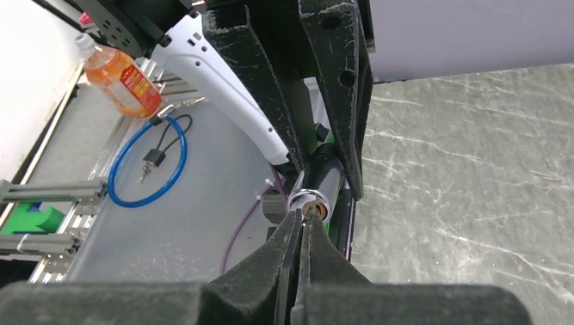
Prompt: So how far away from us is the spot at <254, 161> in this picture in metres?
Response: Around 0.692 m.

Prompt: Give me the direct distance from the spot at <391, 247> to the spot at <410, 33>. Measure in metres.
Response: Somewhere around 0.376 m.

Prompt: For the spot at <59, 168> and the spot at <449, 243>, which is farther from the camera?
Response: The spot at <59, 168> lies farther out.

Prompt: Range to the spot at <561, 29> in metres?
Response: I'd estimate 0.579 m.

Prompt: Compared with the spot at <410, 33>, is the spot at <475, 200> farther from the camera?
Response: no

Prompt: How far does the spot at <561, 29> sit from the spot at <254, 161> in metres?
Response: The distance is about 0.565 m.

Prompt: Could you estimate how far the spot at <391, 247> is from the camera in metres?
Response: The depth is 0.511 m.

